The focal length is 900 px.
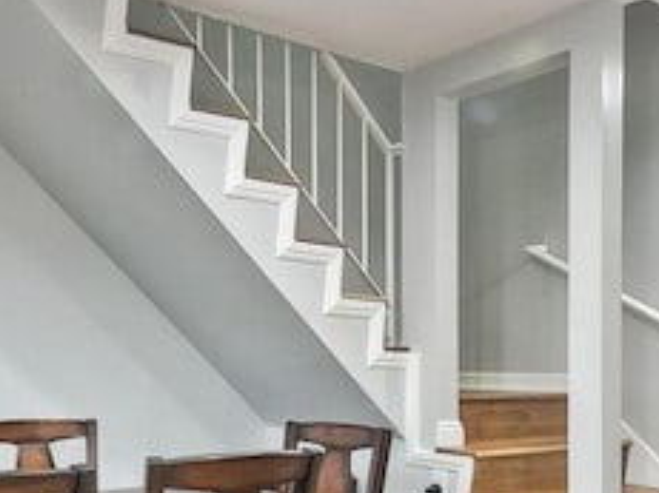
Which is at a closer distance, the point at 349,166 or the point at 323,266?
the point at 323,266

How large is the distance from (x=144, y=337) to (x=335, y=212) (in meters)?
1.03

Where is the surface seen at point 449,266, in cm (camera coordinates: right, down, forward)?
(48, 9, 368)

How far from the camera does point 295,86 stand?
4.38 meters

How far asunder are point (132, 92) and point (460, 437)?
176 cm

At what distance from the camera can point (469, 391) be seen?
13.8ft

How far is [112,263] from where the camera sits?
12.8 feet

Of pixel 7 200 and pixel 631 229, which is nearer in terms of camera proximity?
pixel 7 200

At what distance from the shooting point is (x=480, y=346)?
4871mm

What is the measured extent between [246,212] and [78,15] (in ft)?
2.70

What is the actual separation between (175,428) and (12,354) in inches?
31.7

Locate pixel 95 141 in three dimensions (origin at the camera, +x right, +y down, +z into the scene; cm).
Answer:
(-82, -36, 324)

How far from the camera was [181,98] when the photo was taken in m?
3.05

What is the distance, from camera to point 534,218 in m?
4.73

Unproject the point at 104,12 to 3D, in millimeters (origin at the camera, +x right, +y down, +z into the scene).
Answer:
(-715, -725, 2965)

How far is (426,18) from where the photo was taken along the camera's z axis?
11.0 ft

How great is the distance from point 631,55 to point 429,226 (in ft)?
4.02

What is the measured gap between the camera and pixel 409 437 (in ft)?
11.6

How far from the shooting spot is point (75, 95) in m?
3.09

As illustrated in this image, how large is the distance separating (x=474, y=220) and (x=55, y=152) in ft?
7.69

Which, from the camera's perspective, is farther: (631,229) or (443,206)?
(631,229)
